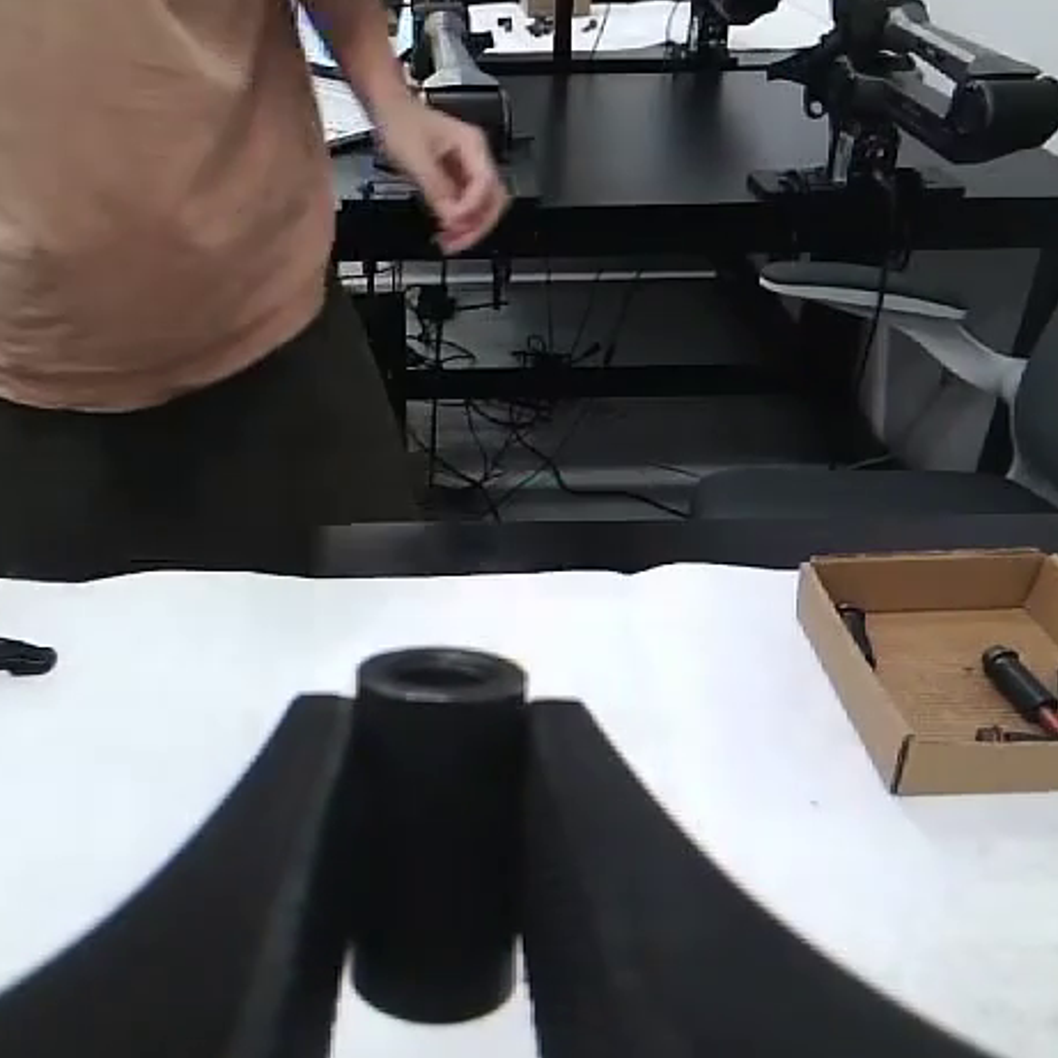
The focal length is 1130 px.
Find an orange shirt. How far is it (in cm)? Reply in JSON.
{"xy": [106, 182], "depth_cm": 72.4}
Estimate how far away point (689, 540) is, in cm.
78.5
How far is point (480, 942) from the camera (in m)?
0.110
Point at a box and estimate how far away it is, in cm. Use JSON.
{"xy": [1010, 763], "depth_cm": 56.9}
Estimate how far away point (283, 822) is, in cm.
8.8
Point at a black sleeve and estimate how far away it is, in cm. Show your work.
Position in the image: (437, 827)
Edge pixels: (438, 648), (438, 1022)
Size in pixels = 1022 - 648 = 374 px
True size ≈ 3.6 cm
Depth = focal length × true size / size in pixels = 1130 × 3.6 / 374 = 10.9 cm
